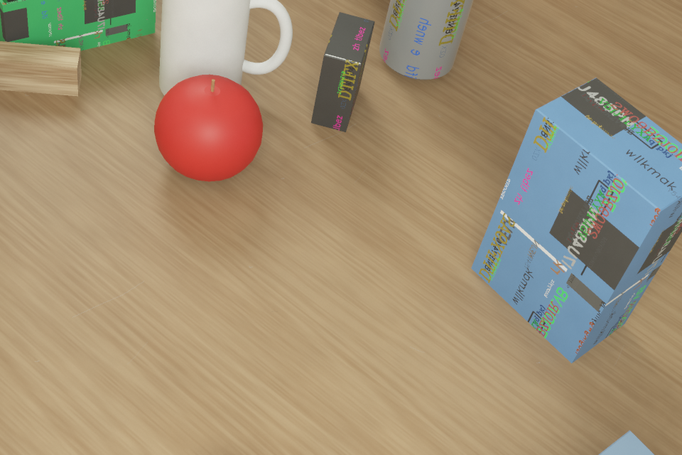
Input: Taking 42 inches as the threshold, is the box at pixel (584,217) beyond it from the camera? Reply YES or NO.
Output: NO.
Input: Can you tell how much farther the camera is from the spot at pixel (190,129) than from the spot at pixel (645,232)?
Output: Approximately 4.4 inches.
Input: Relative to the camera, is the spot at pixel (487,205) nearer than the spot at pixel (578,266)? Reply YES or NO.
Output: NO.
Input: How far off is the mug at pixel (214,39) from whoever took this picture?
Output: Approximately 31.5 inches.
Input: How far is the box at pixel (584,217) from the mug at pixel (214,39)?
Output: Approximately 12.6 inches.
